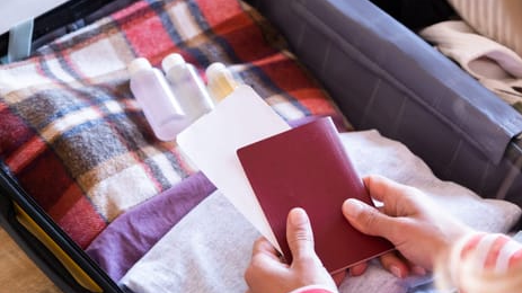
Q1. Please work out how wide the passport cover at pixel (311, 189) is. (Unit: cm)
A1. About 8.6 centimetres.

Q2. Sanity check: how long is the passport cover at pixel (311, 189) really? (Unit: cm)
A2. That's around 12.9 centimetres.

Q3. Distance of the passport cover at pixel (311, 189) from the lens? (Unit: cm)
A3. It's roughly 88.5 centimetres from the lens.

